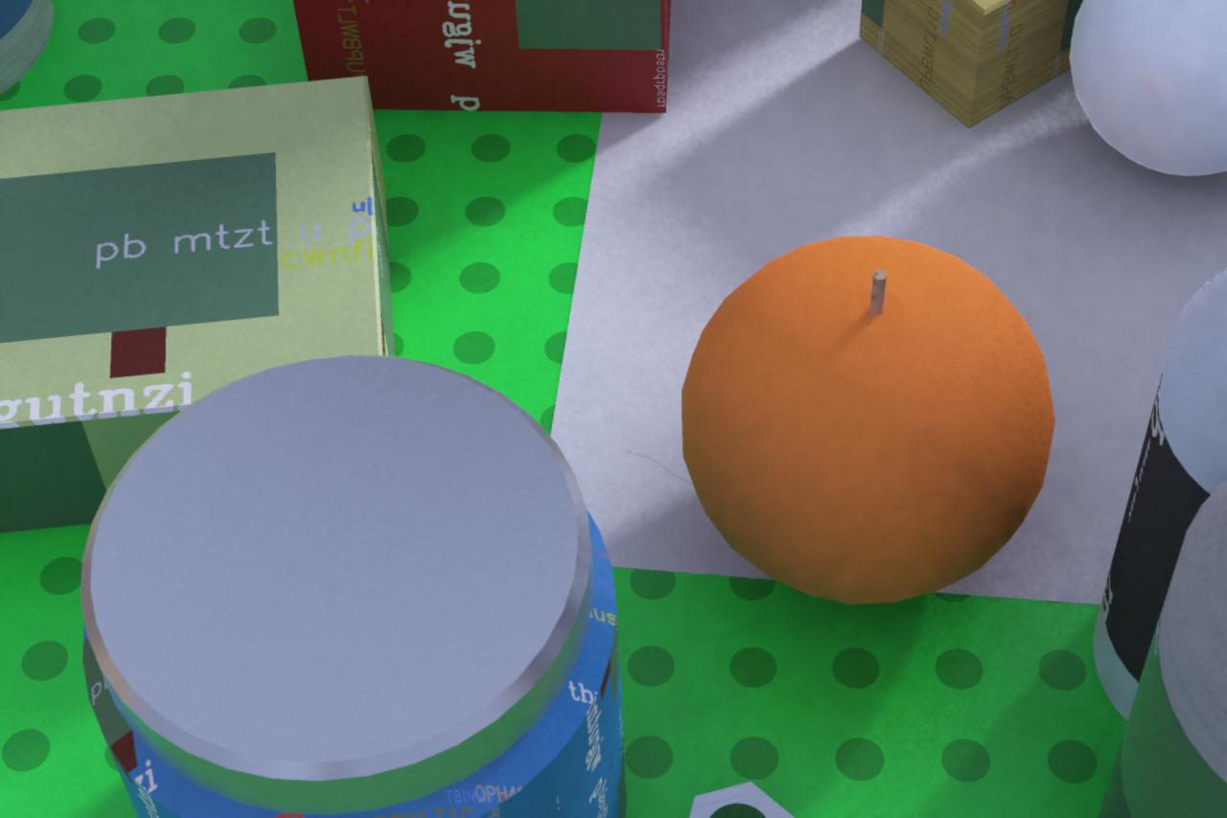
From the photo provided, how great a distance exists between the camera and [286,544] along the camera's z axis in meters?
0.360

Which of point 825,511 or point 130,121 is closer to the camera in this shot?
point 825,511

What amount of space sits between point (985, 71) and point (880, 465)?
152mm

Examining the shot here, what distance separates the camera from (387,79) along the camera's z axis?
21.40 inches

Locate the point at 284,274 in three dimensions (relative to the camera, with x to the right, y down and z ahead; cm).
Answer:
(-6.9, -2.8, 47.2)

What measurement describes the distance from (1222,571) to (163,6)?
34.9 centimetres

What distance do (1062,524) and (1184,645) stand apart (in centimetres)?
14.5

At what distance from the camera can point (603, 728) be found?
0.376 metres

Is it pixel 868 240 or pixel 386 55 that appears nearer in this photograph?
pixel 868 240

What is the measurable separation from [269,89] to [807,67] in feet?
0.447

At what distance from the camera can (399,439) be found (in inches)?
14.64

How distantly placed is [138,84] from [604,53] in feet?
0.393

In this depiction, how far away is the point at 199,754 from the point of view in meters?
0.339

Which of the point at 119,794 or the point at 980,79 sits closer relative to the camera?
the point at 119,794

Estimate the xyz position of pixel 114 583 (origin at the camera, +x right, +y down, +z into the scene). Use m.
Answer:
(-0.079, 0.028, 0.356)

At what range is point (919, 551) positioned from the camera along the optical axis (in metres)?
0.422

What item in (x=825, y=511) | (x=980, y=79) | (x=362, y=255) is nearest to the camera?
(x=825, y=511)

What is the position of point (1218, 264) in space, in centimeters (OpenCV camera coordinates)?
(13.9, -3.3, 51.5)

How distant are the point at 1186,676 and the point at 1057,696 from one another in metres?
0.119

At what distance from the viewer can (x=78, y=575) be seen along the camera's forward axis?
0.473 metres

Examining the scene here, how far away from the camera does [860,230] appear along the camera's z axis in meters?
0.525

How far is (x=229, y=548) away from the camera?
1.179 feet

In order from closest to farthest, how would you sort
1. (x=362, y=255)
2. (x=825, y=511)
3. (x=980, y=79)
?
1. (x=825, y=511)
2. (x=362, y=255)
3. (x=980, y=79)
